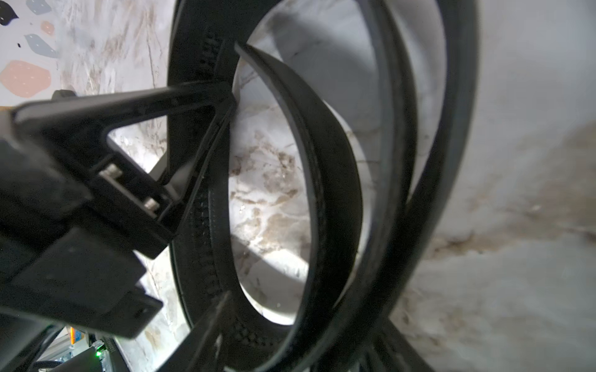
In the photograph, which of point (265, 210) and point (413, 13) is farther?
point (265, 210)

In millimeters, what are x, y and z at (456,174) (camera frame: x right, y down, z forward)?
(55, -3, 71)

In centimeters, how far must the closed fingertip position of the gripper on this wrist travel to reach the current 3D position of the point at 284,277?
2.6

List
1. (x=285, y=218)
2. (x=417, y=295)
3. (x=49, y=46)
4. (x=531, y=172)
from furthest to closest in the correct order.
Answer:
1. (x=49, y=46)
2. (x=285, y=218)
3. (x=417, y=295)
4. (x=531, y=172)

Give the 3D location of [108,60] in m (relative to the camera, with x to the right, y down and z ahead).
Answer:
(-0.202, -0.127, 0.228)

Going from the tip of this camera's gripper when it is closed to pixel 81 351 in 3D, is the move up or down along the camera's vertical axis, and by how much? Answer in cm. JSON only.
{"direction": "down", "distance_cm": 20.9}

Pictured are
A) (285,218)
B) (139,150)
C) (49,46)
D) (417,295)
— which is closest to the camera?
(417,295)

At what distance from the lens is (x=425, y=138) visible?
0.249ft

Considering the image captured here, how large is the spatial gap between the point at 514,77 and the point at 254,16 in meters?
0.109

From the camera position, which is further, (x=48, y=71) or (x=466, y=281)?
(x=48, y=71)

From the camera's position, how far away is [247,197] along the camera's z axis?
0.428 feet

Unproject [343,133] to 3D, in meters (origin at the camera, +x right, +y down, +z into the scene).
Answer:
(0.021, -0.020, 0.089)

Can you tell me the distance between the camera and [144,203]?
0.086 metres

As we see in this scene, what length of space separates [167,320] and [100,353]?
0.733 ft

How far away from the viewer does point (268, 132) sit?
116mm

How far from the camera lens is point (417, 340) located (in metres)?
0.085

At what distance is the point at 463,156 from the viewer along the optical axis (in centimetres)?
7.1

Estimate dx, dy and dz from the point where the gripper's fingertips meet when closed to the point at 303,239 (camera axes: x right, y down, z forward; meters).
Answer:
(0.005, -0.024, 0.015)

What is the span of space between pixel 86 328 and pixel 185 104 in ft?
0.271

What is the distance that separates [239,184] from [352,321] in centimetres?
9.4

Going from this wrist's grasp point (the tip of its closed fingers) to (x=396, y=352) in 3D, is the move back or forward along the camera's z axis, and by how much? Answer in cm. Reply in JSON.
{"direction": "back", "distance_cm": 3.3}

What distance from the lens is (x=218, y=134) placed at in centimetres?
11.5

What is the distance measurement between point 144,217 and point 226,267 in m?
0.075

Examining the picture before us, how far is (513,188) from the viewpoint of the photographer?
0.065m

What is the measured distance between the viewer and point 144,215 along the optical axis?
0.078m

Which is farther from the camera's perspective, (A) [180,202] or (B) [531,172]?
(A) [180,202]

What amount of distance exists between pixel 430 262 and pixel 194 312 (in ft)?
0.440
